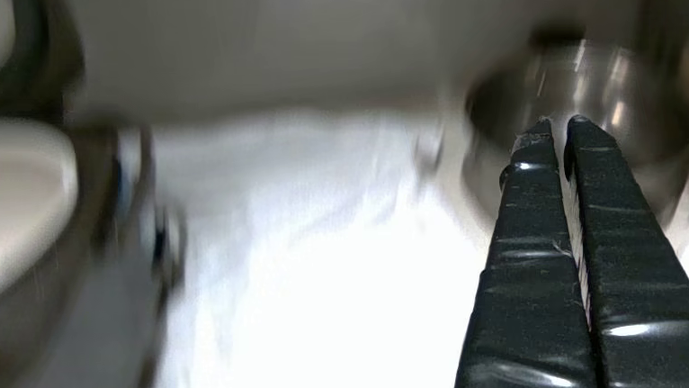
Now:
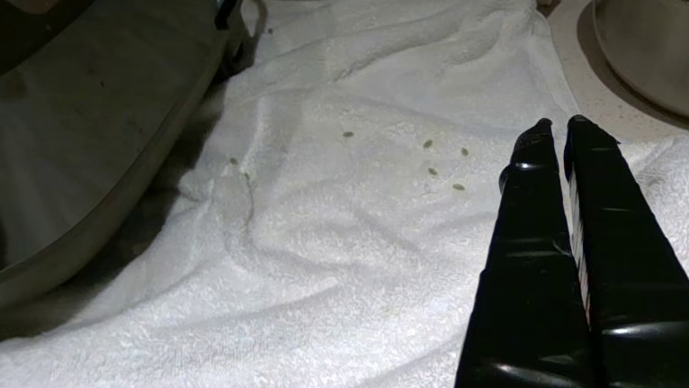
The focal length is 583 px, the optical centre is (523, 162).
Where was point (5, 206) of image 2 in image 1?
out of view
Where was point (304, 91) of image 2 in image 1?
[238, 299]
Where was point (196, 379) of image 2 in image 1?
out of view
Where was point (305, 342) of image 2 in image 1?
out of view
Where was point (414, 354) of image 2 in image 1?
out of view
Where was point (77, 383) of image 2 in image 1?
out of view
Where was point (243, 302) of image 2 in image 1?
out of view
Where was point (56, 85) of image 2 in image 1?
out of view
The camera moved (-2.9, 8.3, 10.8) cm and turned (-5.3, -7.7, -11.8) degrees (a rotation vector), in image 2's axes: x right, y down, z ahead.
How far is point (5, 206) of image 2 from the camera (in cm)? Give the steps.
In image 1: out of view, so can't triangulate
Estimated depth ≈ 26.1 cm
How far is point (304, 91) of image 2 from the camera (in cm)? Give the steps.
In image 1: (238, 299)
Lens distortion: small
Without the rotation = (238, 299) rotated by (5.3, 7.7, 11.8) degrees = (317, 189)
Shift in y = 189 − 91 = 98 px
Pixels from centre = 189 − 162 = 27 px
Depth = (focal length × move down − pixels from centre × move ahead) / shift = (583 × 8.3 − 27 × 10.8) / 98 = (4838.9 − 291.6) / 98 = 4547.3 / 98 = 46.4 cm
